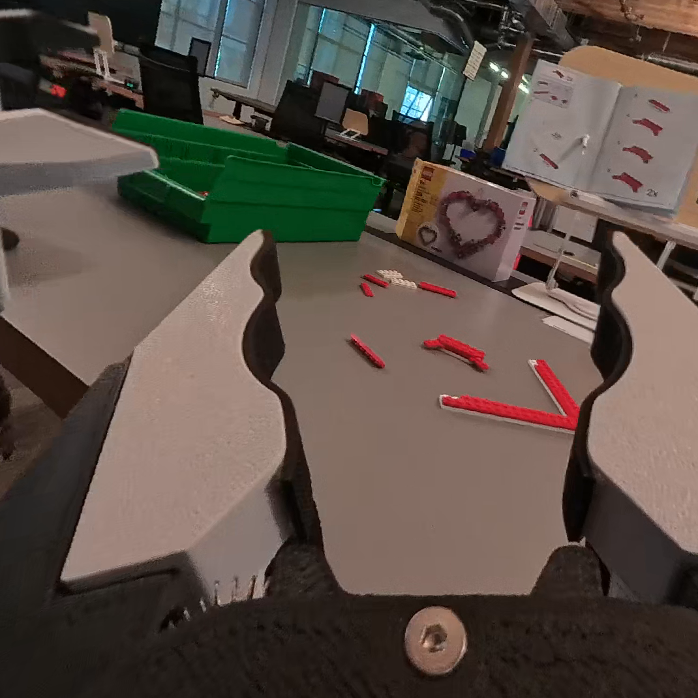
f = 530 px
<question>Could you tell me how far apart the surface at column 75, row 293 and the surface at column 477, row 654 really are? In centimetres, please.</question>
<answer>43.6 cm or so.</answer>
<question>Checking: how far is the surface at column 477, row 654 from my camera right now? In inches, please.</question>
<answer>It's 2.1 in away.</answer>
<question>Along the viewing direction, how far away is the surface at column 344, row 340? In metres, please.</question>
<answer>Looks like 0.465 m.</answer>
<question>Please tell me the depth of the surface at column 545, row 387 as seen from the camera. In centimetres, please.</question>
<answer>About 46.8 cm from the camera.</answer>
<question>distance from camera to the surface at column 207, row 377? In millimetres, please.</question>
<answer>It's 93 mm away.</answer>
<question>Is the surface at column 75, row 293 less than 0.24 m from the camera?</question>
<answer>no</answer>
